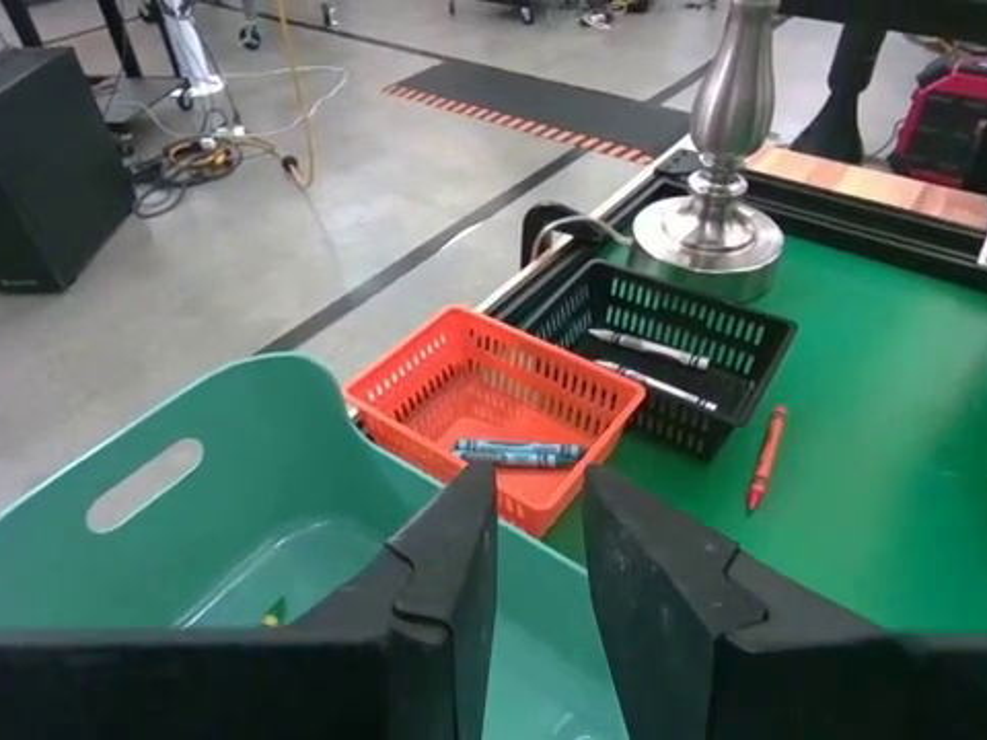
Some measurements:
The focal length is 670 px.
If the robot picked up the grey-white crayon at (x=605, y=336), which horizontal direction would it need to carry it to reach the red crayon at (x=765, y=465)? Right.
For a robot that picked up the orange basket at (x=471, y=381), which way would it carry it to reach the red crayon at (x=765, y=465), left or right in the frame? Right.
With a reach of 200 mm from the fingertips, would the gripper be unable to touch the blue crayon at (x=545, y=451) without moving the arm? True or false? True.
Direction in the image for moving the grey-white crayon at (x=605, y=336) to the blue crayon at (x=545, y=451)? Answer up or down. Down.
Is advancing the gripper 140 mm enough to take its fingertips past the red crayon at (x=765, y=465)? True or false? False.
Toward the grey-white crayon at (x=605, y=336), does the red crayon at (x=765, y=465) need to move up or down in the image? Up.
